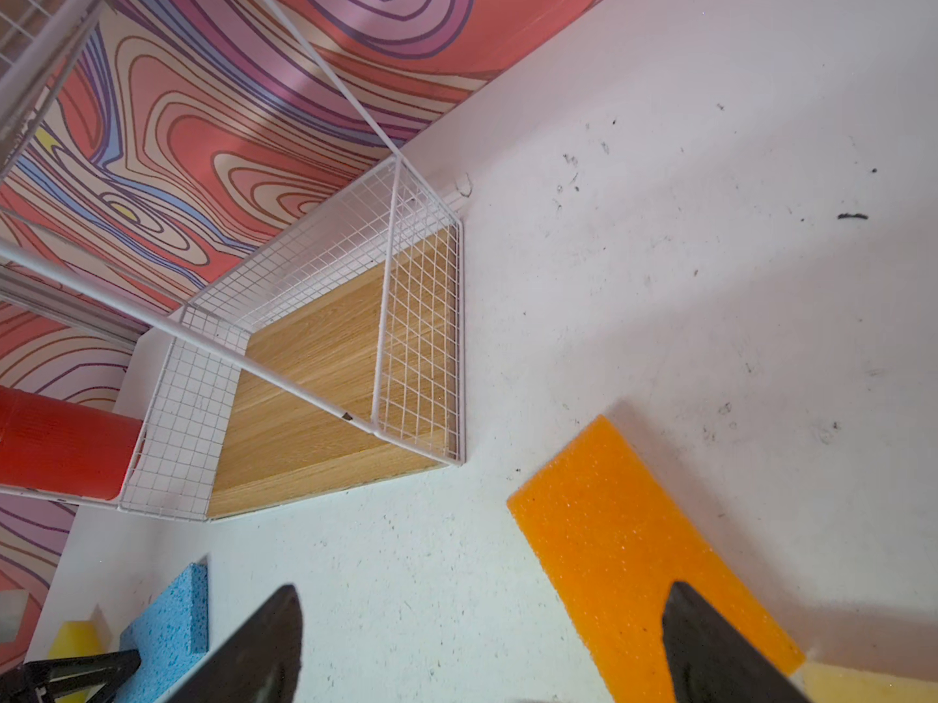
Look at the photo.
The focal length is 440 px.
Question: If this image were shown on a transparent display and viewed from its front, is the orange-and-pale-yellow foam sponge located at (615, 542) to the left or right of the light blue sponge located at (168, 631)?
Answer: right

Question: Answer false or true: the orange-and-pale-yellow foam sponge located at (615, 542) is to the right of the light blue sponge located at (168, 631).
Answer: true

